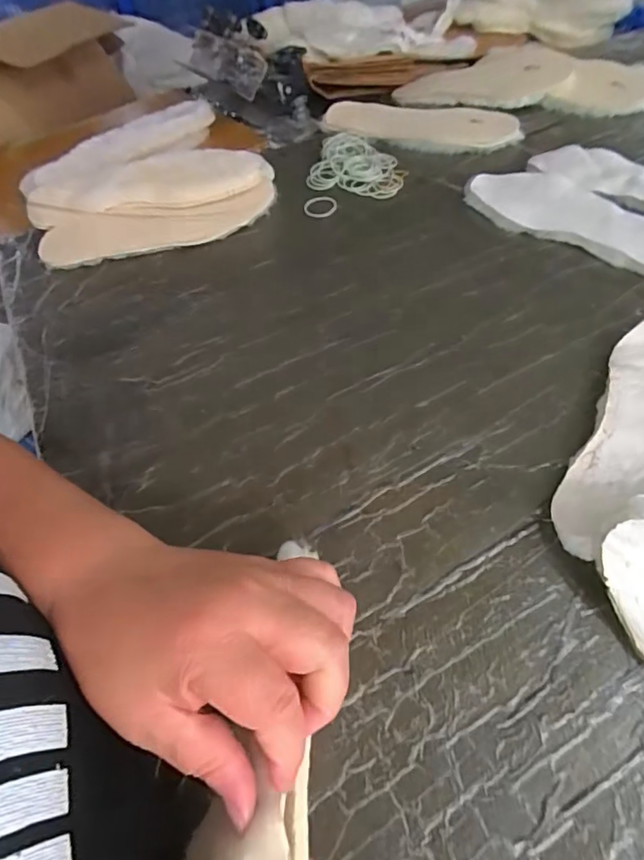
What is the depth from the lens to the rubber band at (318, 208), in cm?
64.9
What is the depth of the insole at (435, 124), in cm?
73.8
